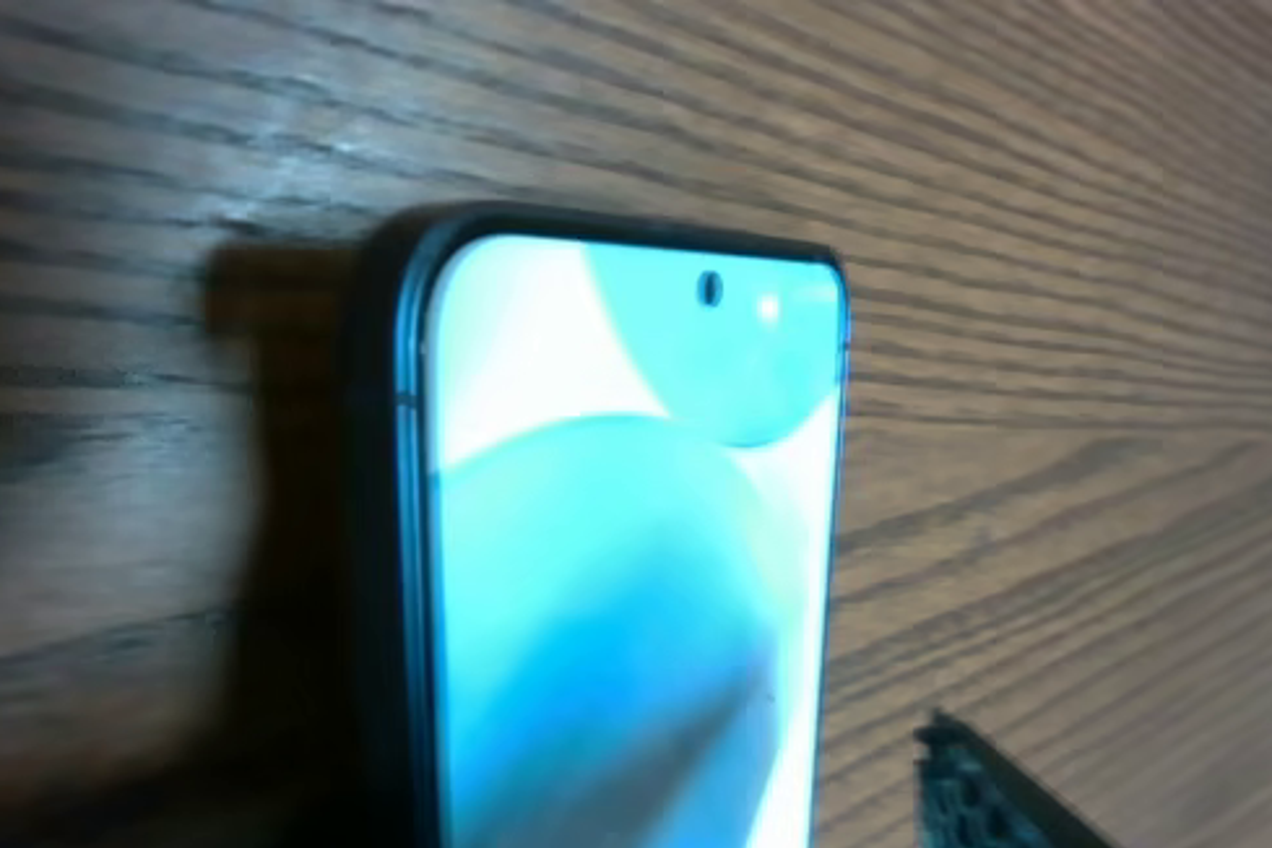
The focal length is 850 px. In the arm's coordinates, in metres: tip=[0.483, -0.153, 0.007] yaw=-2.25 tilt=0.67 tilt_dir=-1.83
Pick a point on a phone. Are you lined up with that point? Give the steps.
Phone: pixel (596, 355)
Where the gripper would land if lowered straight down: (653, 766)
Error right in the image ≈ -0.006 m
Error up in the image ≈ 0.046 m
Image right, in the arm's axes = (cos(yaw), sin(yaw)) = (cos(-2.25), sin(-2.25)) = (-0.628, -0.778)
Image up, in the arm's axes = (-sin(yaw), cos(yaw)) = (0.778, -0.628)
Move = error right × image right + error up × image up = -0.006 × (-0.628, -0.778) + 0.046 × (0.778, -0.628) = (0.040, -0.024) m
Goal = tip + move = (0.483, -0.153) + (0.040, -0.024) = (0.523, -0.177) m
Length of the move = √(0.040² + (-0.024)²) = 0.047 m
Lined up (within 0.02 m)? 0.047 ≥ 0.02, so no
